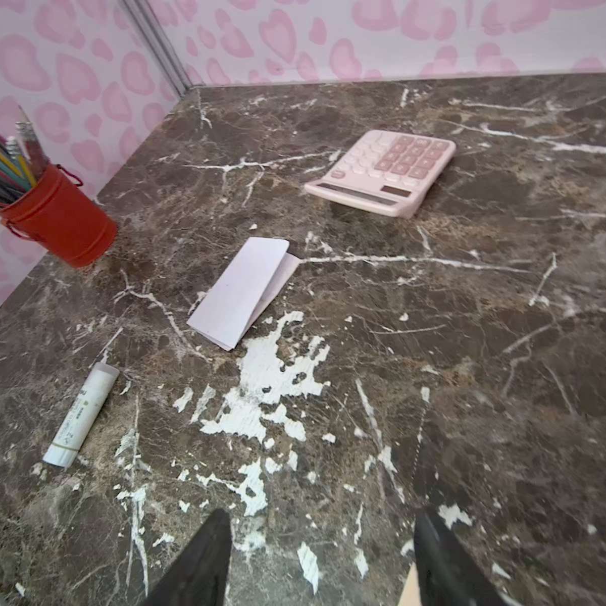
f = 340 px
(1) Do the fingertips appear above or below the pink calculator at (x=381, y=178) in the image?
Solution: below
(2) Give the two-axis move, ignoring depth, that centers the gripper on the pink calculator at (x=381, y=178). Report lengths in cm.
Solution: right by 7.3 centimeters, then up by 3.5 centimeters
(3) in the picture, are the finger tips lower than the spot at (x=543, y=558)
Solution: no
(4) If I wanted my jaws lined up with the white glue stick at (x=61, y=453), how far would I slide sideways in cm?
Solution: left by 24.9 centimeters
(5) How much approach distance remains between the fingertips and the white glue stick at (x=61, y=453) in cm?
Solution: 17.5 centimeters
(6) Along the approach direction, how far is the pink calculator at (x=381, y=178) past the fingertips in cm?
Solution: 33.2 centimeters
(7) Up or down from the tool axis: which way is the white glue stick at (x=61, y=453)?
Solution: down
